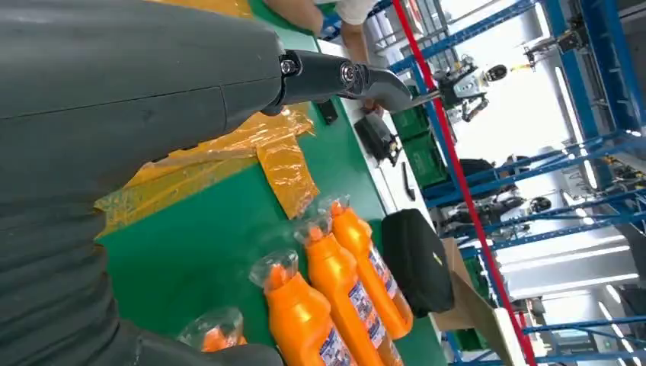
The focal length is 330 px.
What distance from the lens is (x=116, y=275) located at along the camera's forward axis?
268mm

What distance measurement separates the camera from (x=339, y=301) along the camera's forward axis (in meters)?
0.465

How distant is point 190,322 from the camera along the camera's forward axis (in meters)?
0.305

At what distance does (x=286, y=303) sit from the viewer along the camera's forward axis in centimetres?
37.4
